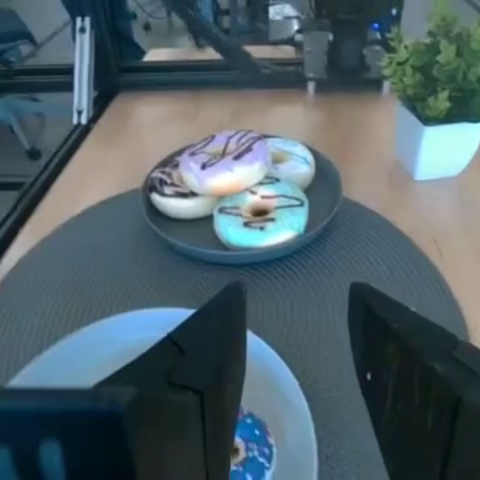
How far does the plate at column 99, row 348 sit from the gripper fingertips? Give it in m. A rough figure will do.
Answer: Close to 0.23 m.
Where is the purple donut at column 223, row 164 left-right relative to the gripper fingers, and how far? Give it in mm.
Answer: My estimate is 36 mm left.
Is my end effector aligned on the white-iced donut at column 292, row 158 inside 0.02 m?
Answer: no
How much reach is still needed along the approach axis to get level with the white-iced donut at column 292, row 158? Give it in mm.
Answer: 339 mm along the approach axis.
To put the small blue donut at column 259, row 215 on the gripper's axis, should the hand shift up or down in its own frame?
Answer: It's down.
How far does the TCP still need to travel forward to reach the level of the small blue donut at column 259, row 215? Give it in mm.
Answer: Approx. 262 mm.
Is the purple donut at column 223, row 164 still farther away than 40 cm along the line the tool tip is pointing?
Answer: no
